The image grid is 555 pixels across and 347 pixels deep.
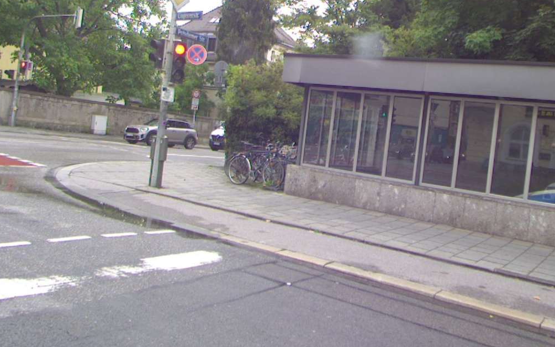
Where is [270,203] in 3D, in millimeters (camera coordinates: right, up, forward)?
(-107, -572, 11075)

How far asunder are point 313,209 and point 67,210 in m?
4.51

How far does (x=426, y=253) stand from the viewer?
7806 millimetres

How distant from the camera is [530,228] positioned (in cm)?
936

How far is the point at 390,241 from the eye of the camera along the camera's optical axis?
8368 mm

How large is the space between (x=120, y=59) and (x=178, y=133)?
225 inches

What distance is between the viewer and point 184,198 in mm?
10742

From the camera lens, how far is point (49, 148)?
19205 mm

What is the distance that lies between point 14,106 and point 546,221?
2715cm

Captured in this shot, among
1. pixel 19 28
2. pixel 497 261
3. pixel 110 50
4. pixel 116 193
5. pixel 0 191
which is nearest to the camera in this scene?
pixel 497 261

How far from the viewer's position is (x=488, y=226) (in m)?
9.80

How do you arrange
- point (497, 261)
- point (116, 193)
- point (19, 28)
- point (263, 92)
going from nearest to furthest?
point (497, 261) < point (116, 193) < point (263, 92) < point (19, 28)

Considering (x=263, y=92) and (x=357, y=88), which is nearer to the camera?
(x=357, y=88)

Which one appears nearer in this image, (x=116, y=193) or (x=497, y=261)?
(x=497, y=261)

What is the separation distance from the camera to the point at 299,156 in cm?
1251

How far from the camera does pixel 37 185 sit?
420 inches

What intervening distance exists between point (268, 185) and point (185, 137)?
19208 mm

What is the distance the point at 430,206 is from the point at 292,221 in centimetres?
295

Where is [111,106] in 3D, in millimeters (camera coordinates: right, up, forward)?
(-9966, 3935, 34013)

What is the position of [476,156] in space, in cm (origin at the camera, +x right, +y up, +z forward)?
(521, 44, 1381)

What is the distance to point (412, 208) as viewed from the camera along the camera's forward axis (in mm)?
10692

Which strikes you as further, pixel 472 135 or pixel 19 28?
pixel 19 28

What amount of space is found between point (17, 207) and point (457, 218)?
7.39m
